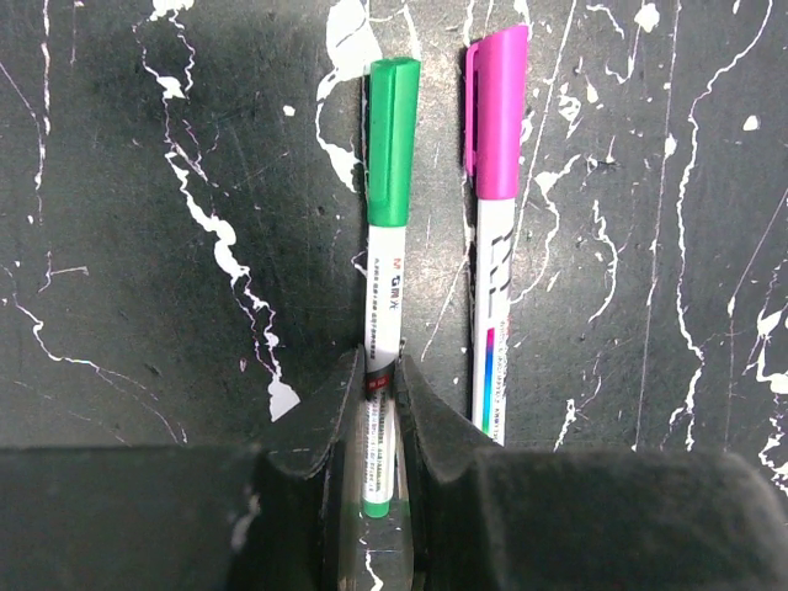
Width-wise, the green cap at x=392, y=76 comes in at 0.010 m.
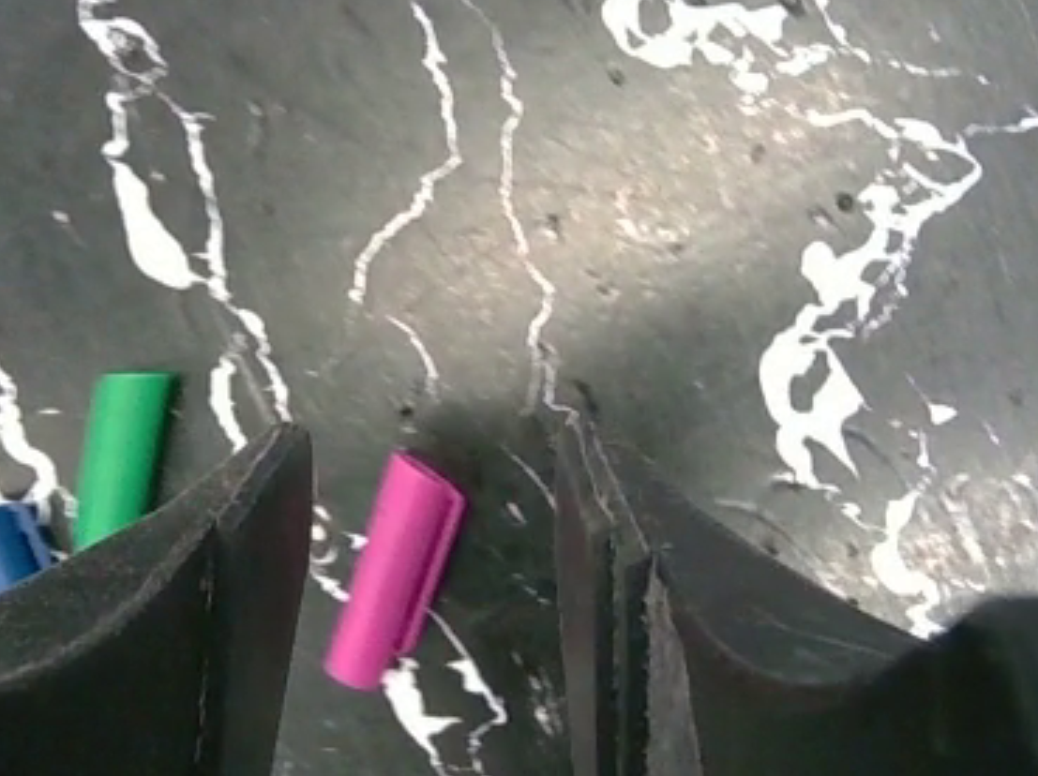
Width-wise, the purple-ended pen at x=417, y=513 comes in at 0.015 m.
